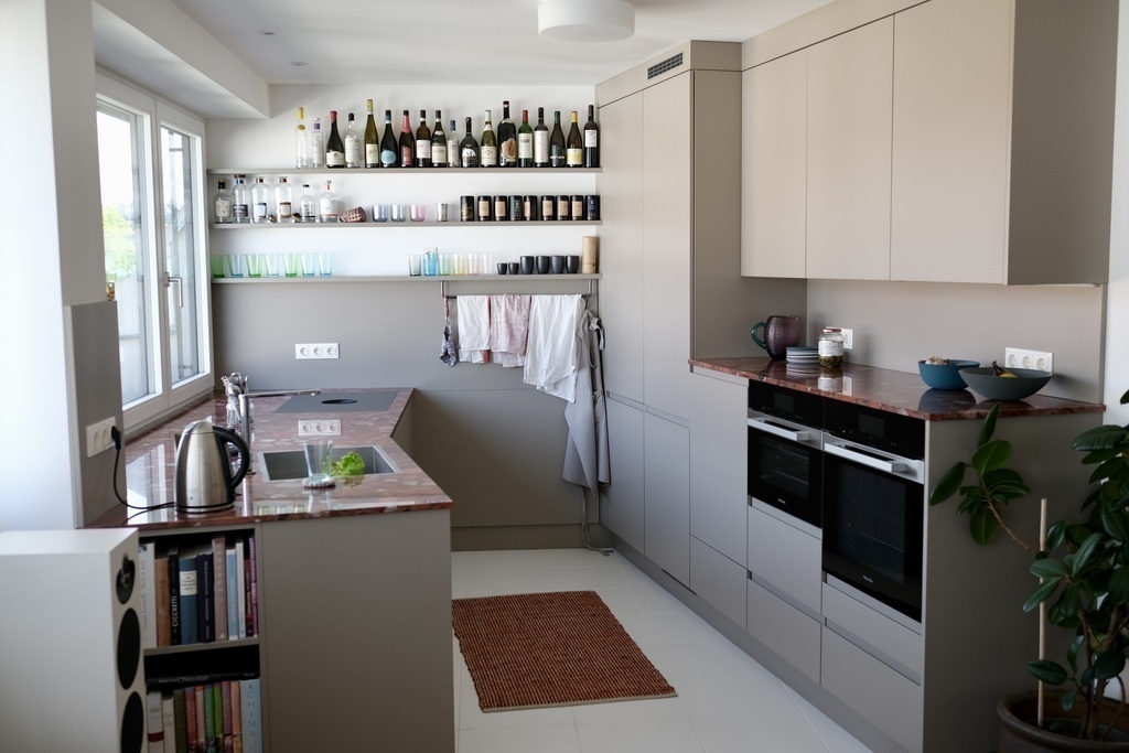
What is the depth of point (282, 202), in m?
5.700
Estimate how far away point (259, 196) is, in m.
5.760
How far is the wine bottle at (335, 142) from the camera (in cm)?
576.6
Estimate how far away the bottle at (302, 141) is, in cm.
572.1
